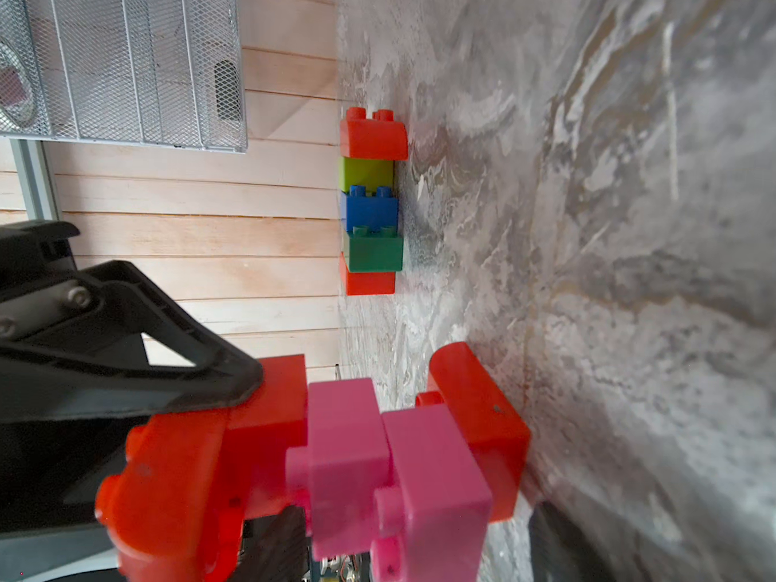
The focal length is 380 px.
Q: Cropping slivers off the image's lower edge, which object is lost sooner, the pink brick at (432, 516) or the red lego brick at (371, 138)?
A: the pink brick
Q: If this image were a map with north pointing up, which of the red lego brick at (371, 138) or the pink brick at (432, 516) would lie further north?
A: the red lego brick
